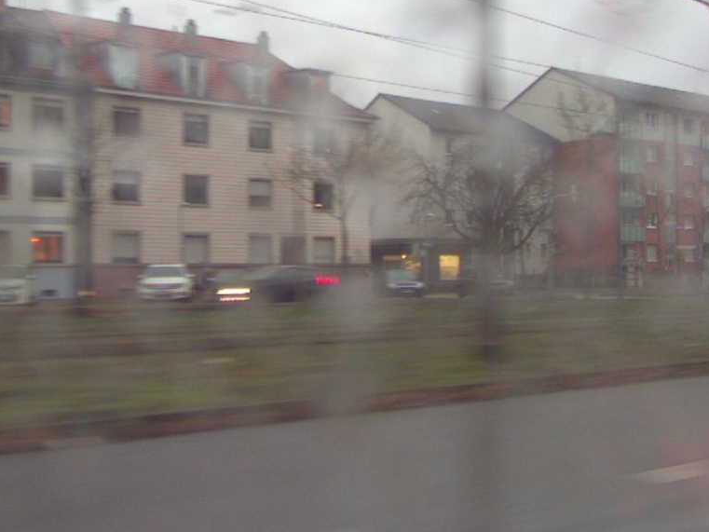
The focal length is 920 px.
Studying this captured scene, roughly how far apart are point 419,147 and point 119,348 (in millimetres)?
61655

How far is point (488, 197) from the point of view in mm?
11798

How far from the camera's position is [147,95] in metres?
45.1

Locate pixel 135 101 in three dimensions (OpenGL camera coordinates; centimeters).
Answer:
(-1090, 795, -4470)

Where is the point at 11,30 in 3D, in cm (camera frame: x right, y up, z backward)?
(-307, 205, -785)

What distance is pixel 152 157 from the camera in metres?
45.3

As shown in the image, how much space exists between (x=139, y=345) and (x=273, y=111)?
39.5 metres

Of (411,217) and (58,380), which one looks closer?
(58,380)

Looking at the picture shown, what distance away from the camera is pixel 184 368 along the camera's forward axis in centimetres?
953

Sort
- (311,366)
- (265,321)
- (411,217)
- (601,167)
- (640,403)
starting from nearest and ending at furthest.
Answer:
(640,403) → (311,366) → (265,321) → (411,217) → (601,167)

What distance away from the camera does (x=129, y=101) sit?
146ft

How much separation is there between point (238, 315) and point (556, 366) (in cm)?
920

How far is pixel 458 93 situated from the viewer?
39.2ft

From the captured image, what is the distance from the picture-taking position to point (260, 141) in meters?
50.1

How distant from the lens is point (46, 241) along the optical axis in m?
41.4

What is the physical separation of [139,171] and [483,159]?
35.4 meters

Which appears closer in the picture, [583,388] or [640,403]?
[640,403]

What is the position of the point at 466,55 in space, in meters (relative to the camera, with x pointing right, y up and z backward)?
(1.33, 2.50, -11.79)

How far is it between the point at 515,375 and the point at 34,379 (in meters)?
5.40

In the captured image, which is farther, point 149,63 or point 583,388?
point 149,63

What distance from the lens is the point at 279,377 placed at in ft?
29.9

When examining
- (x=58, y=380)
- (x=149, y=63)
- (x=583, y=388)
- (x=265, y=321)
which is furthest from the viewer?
(x=149, y=63)

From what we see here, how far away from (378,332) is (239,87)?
3623 cm
